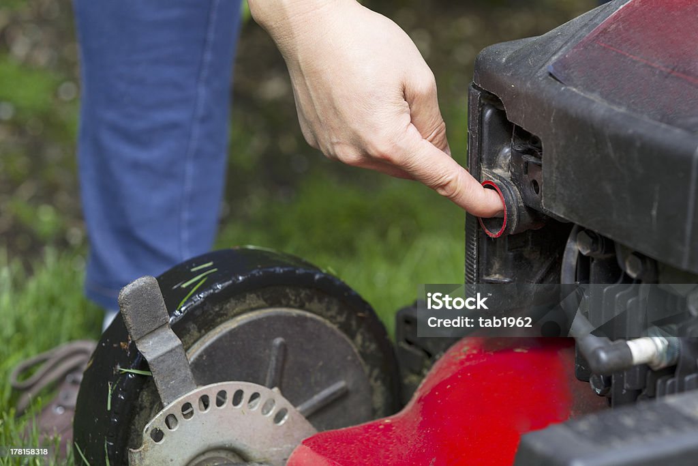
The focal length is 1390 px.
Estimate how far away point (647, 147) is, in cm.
89.4
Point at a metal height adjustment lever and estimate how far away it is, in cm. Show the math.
Location: (156, 338)
Endpoints: (133, 282), (180, 396)
Size in the image = √((180 - 133)² + (396 - 282)²) = 123 px
Actual size ≈ 9.3 cm
Distance from the camera = focal length · actual size / size in the image = 1390 · 9.3 / 123 = 105.1 cm
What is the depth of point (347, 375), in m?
1.174
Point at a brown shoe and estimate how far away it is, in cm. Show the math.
Location: (50, 376)
Endpoints: (41, 442), (63, 344)
Size in the image = √((63 - 41)² + (442 - 344)²) = 100 px
Actual size ≈ 9.6 cm
Distance from the camera = focal length · actual size / size in the image = 1390 · 9.6 / 100 = 133.4 cm
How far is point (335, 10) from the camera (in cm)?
102.5
